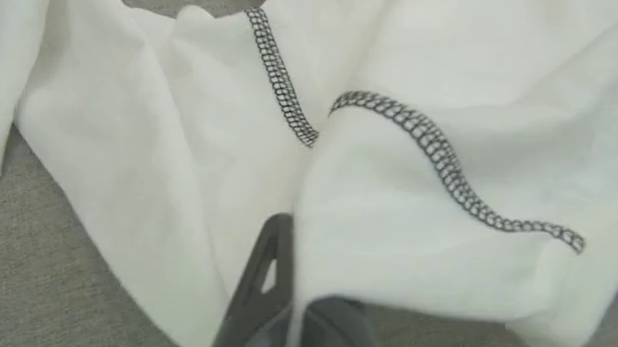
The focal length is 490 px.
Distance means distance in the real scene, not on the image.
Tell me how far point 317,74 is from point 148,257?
10.0 centimetres

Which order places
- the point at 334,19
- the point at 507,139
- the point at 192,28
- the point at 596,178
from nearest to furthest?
the point at 507,139 < the point at 596,178 < the point at 192,28 < the point at 334,19

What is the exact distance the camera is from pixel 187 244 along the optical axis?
0.135 metres

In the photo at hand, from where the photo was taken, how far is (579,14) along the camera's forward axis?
23.1 centimetres

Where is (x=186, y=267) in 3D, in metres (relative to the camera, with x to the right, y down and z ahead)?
(-0.034, 0.026, 0.133)

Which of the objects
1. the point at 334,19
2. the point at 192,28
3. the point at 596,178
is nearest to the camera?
the point at 596,178

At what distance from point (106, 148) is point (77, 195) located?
19mm

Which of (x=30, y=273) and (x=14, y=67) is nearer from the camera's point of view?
(x=30, y=273)

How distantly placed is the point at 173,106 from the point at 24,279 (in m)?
0.075

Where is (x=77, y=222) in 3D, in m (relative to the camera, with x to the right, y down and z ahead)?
(-0.081, 0.017, 0.165)

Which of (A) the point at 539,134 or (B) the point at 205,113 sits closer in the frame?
(A) the point at 539,134

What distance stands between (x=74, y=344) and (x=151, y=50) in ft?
0.336

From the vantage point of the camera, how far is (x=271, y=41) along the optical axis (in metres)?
0.200

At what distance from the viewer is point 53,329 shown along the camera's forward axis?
14.4 cm

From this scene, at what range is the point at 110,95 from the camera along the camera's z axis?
0.171 meters

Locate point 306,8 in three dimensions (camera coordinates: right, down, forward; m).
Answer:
(-0.001, -0.075, 0.226)

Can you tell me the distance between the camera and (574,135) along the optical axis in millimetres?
168

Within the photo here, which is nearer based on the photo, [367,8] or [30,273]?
[30,273]

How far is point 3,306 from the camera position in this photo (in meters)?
0.147

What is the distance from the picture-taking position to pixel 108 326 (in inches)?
5.73

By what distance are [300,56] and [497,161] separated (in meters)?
0.091

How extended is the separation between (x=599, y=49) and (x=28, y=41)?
0.219 meters

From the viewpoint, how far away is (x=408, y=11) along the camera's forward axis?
19.9cm
